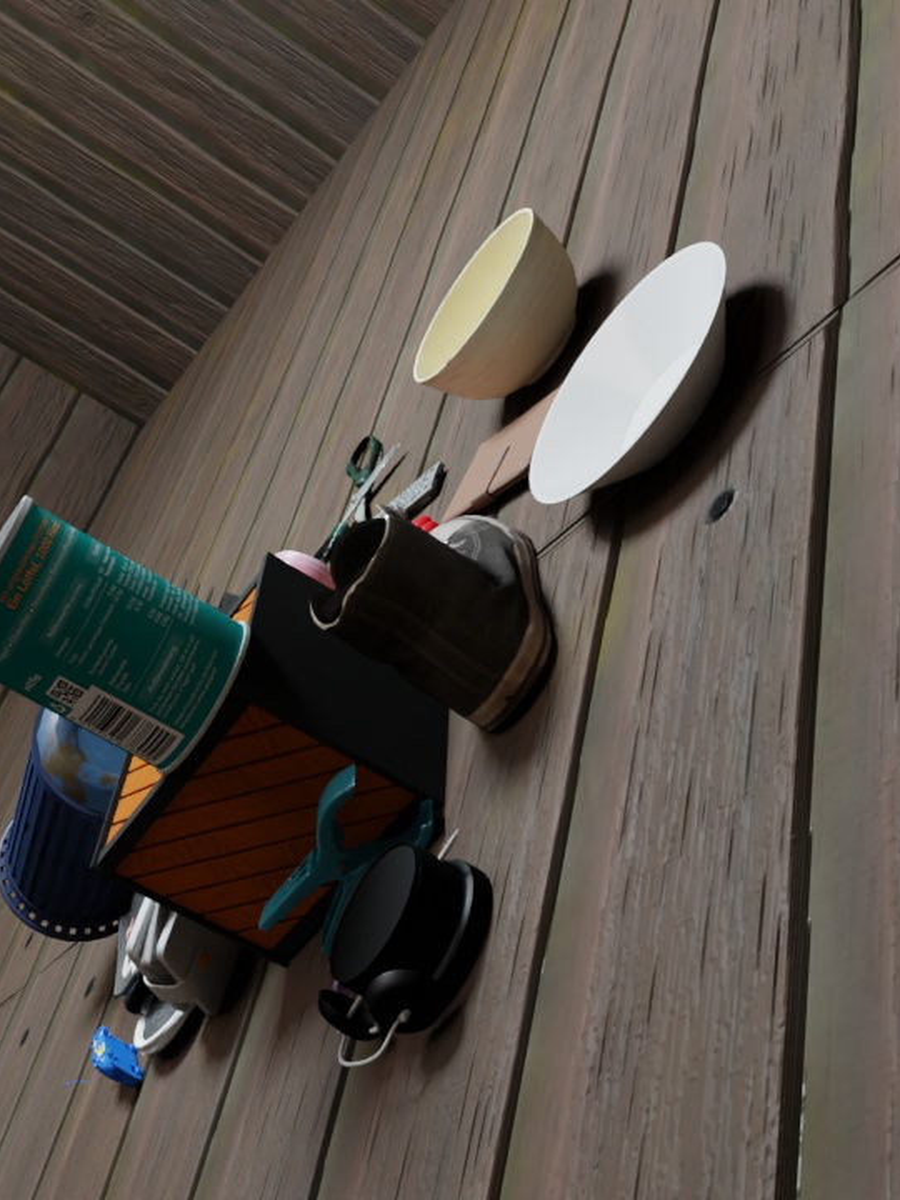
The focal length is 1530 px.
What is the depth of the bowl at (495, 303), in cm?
114.8
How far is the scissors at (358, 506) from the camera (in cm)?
144.6
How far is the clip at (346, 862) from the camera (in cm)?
88.2
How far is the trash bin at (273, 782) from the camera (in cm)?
95.4
